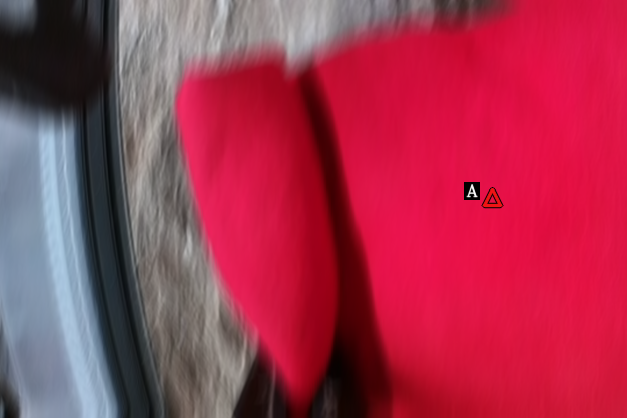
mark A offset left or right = Right 2.9 cm
